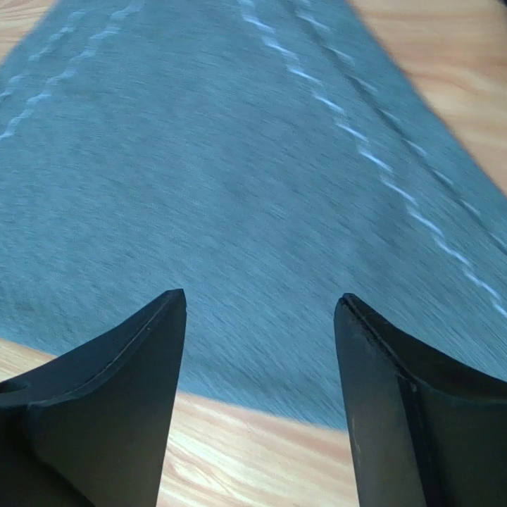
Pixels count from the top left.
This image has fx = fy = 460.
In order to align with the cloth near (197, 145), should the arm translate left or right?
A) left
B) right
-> A
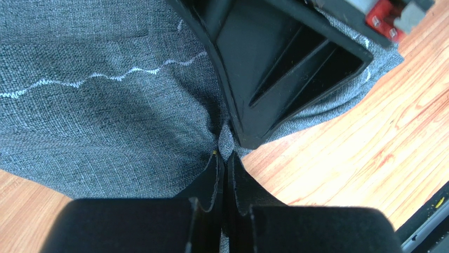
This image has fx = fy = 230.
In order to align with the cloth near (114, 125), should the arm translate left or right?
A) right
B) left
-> B
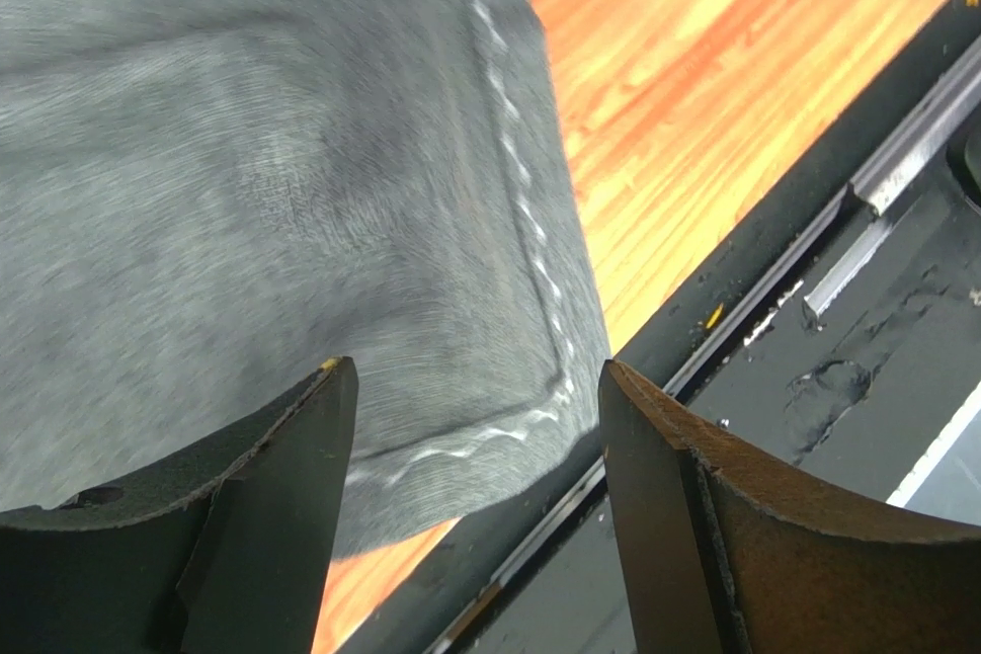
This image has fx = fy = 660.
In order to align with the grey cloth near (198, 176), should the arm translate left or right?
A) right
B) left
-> B
